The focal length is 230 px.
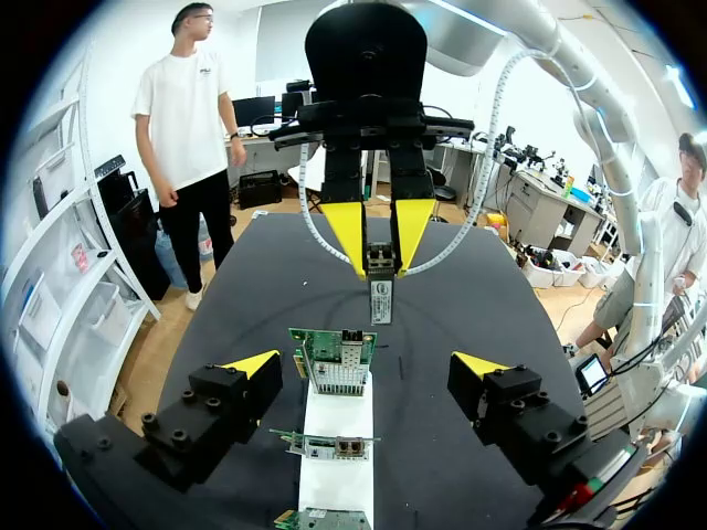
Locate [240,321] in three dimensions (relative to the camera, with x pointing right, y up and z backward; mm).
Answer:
(-197, -82, -326)

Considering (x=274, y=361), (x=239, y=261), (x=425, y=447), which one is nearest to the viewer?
(x=274, y=361)

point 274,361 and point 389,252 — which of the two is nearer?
point 274,361

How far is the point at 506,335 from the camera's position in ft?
1.121

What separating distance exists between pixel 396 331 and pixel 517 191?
6.384 ft

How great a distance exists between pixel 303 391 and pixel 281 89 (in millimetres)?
3297

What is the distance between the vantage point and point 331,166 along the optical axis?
128mm

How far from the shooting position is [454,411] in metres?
0.247

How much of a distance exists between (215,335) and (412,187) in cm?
34.6

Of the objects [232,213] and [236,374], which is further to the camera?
[232,213]

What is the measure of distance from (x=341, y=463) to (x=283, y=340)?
0.190 meters

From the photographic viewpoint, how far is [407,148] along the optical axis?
12.8 centimetres

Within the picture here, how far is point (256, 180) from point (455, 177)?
7.563 ft

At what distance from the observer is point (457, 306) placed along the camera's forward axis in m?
0.388

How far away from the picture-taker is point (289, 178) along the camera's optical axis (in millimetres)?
2597

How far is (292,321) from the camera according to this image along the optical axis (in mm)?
340

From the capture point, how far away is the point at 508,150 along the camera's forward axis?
152.2 centimetres

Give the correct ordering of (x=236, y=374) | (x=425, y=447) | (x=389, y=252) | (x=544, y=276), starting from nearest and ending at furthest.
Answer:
(x=236, y=374) < (x=389, y=252) < (x=425, y=447) < (x=544, y=276)

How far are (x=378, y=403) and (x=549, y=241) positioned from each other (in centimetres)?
214.6

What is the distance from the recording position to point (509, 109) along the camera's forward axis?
194.3cm

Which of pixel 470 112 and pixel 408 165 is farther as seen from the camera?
pixel 470 112

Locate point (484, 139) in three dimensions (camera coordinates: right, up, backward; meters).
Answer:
(1.205, 1.310, -1.839)

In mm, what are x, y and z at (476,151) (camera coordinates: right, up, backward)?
(1162, 1223, -1978)
